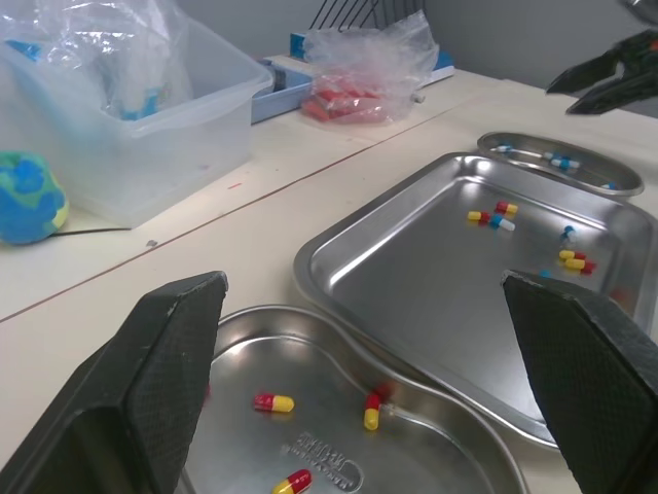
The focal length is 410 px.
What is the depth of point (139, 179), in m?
0.308
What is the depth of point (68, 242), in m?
0.301
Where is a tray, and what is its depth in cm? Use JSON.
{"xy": [407, 272], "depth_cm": 30.6}
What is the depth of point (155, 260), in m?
0.292
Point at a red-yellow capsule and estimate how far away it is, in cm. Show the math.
Location: (371, 416)
Edge pixels: (370, 429), (373, 393)
Apparent size = √((373 − 370)² + (429 − 393)²) = 36 px
Physical size ≈ 1.8 cm
Depth = focal length × physical size ÷ apparent size = 410 × 1.8 ÷ 36 = 20.5 cm
